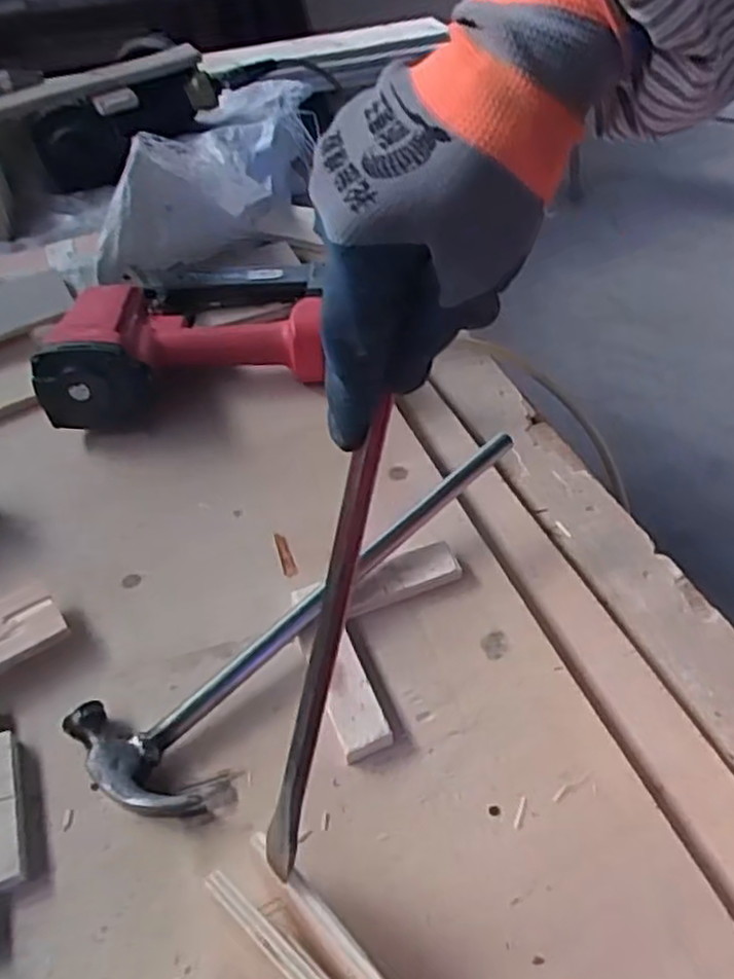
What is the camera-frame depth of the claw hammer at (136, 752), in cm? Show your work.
Edge pixels: (64, 731), (511, 442)
Real span across the line of sight ~ 37.3 cm
Span in pixels = sqrt((511 - 64)**2 + (731 - 442)**2) = 532 px
Focal length ~ 760 px
Depth = focal length * real span / span in pixels = 760 * 37.3 / 532 = 53.3 cm
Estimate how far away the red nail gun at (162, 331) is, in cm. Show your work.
Edge pixels: (31, 368), (319, 329)
Real span across the line of sight ~ 27.3 cm
Span in pixels = sqrt((319 - 31)**2 + (368 - 329)**2) = 291 px
Depth = focal length * real span / span in pixels = 760 * 27.3 / 291 = 71.3 cm
